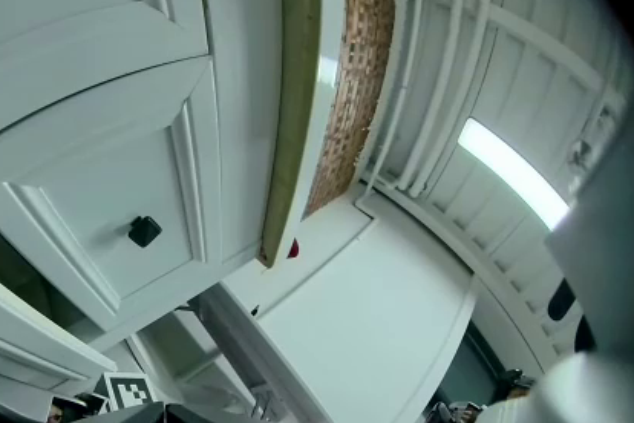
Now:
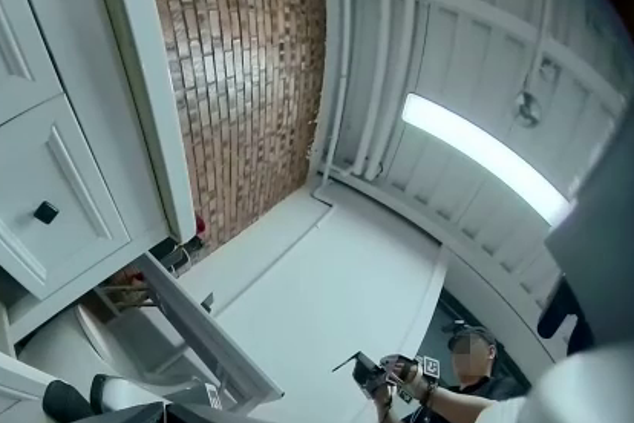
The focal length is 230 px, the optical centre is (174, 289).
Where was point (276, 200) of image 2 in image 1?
[318, 205]
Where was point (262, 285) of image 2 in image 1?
[300, 296]
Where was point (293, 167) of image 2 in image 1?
[340, 173]
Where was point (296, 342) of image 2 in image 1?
[329, 360]
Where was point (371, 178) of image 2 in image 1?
[414, 195]
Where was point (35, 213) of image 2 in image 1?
[129, 231]
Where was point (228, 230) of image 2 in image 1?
hidden
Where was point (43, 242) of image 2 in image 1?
[125, 267]
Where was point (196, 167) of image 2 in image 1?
[254, 166]
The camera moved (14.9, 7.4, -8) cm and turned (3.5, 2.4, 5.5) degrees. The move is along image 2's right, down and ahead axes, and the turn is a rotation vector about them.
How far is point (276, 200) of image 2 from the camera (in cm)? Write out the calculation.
Match in image 1: (318, 205)
Lens distortion: too large to triangulate
Depth by eye ≈ 165.0 cm
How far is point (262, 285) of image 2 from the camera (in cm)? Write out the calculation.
Match in image 1: (300, 296)
Lens distortion: too large to triangulate
Depth by eye ≈ 135.7 cm
